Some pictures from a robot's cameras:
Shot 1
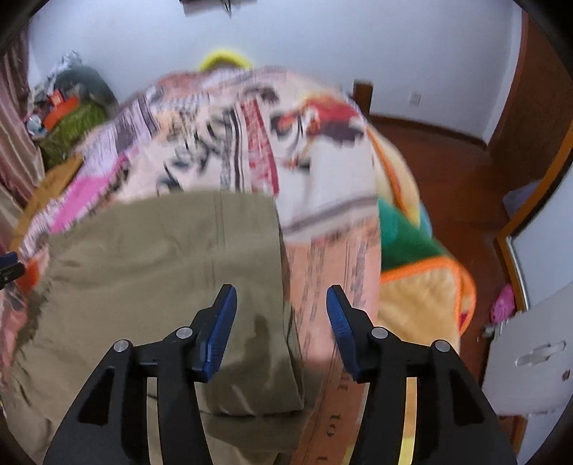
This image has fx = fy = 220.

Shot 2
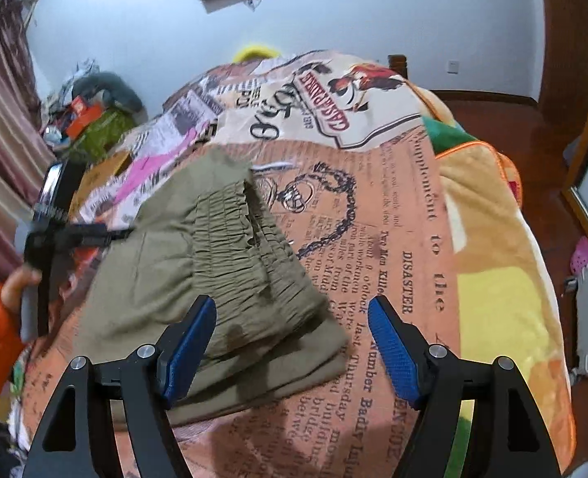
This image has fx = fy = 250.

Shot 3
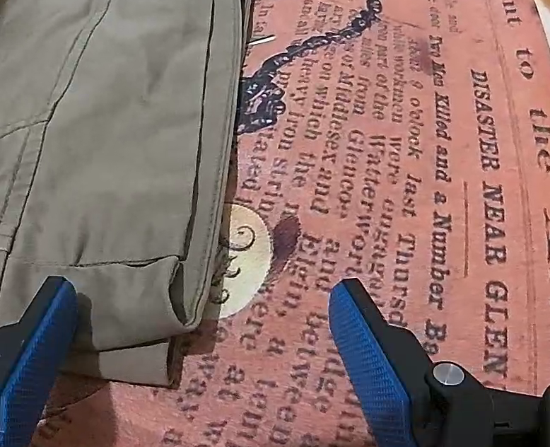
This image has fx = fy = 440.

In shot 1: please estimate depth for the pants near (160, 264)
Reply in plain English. The camera is 0.195 m from the pants near (160, 264).
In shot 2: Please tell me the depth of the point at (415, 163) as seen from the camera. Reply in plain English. 0.291 m or so.
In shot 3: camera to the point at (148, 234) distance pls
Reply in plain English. Somewhere near 0.123 m.
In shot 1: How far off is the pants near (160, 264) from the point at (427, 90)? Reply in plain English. Just about 1.754 m.
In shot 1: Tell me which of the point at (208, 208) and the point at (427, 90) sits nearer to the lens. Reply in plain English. Looks like the point at (208, 208).
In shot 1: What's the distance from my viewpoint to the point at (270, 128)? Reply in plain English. Roughly 0.335 m.
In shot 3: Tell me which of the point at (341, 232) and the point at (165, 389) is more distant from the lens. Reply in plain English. Farther: the point at (341, 232)
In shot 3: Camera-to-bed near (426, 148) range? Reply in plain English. 0.172 m.
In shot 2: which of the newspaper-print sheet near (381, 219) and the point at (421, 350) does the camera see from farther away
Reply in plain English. The newspaper-print sheet near (381, 219) is the more distant one.
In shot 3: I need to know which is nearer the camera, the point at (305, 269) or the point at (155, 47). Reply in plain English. The point at (305, 269) is closer to the camera.
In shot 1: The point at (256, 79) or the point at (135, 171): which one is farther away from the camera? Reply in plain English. I'd go with the point at (256, 79).
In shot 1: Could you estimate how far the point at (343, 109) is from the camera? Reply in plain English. About 0.326 m from the camera.
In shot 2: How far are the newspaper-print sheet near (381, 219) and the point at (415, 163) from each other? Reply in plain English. approx 0.107 m
